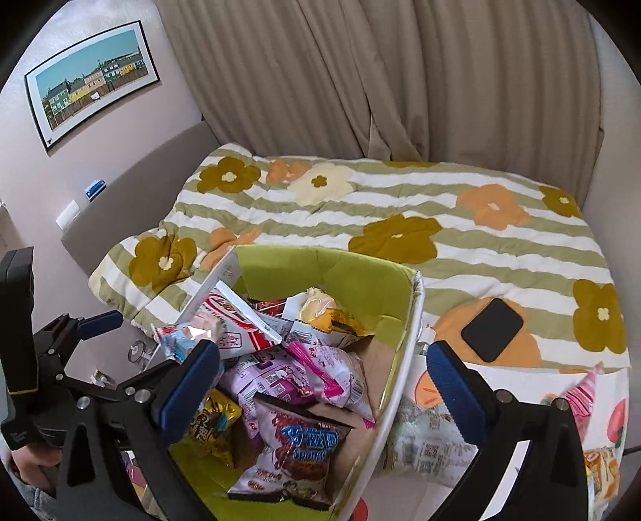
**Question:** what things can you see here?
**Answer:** a bin of snack packets, a bed with a flowery quilt, a phone, curtains, a framed picture and a black gripper.

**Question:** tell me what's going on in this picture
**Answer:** a black gripper is held over a green-lined bin full of colorful snack packets, with a bed and curtains behind it.

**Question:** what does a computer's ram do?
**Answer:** it temporarily holds the data and programs the computer is using so they can be reached quickly.

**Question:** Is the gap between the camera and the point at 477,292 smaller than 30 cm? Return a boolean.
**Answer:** false

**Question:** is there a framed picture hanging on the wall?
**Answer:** yes, there is

